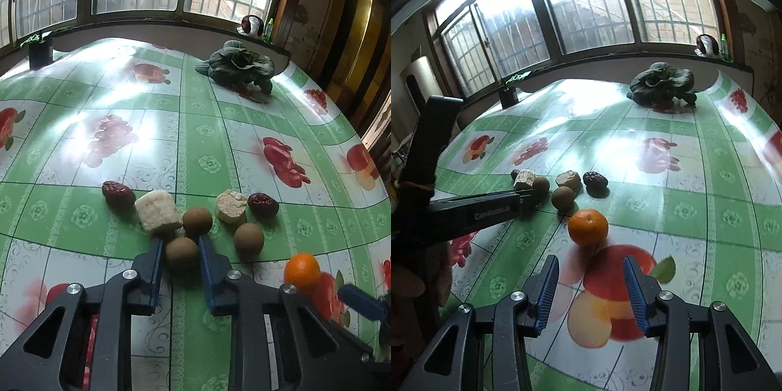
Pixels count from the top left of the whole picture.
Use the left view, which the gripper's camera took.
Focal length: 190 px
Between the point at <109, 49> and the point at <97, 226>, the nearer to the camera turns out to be the point at <97, 226>.
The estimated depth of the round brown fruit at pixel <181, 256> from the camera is 0.11 meters.
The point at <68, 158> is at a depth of 0.16 meters.
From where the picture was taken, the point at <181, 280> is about 0.12 meters away.
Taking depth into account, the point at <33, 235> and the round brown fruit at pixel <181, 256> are 0.12 meters apart.
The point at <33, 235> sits 0.11 meters from the camera.
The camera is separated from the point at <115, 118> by 0.20 meters.
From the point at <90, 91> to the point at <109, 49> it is 0.16 meters.
